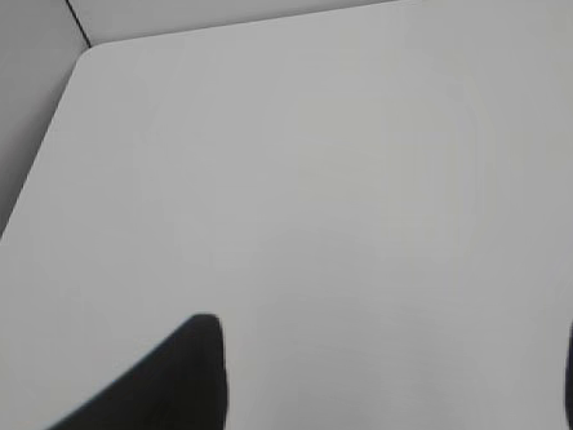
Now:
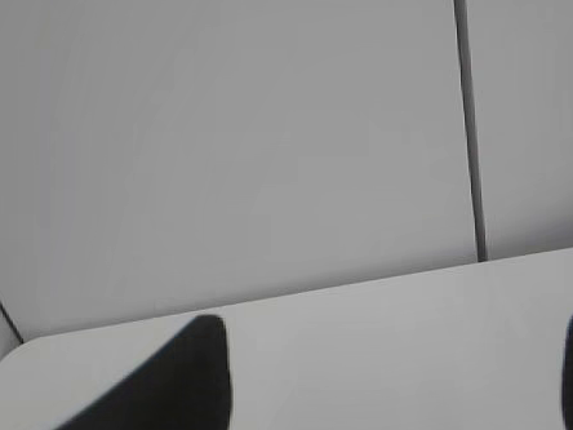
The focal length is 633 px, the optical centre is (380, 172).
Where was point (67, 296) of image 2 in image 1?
[123, 7]
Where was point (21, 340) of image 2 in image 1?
[88, 43]
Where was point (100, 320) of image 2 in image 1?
[146, 29]
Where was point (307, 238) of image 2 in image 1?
out of view
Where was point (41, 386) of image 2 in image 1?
[115, 62]
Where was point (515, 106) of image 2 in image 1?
out of view
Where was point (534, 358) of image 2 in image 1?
[446, 35]
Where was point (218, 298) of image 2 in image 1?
[231, 16]
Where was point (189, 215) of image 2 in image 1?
out of view
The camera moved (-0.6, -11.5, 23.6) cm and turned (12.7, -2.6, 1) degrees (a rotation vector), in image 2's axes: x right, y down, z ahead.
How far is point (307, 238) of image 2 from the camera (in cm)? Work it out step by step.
Same point in image 1: out of view, so can't triangulate
Depth: about 51.1 cm
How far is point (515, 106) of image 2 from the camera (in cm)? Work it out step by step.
Same point in image 1: out of view, so can't triangulate
Depth: about 47.8 cm
